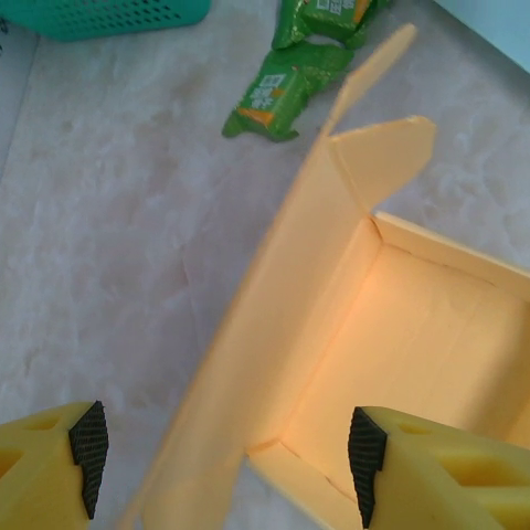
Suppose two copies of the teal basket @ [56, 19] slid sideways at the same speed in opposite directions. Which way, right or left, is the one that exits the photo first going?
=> left
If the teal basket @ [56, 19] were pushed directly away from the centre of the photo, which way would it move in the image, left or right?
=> left
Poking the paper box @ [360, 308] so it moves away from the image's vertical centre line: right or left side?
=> left
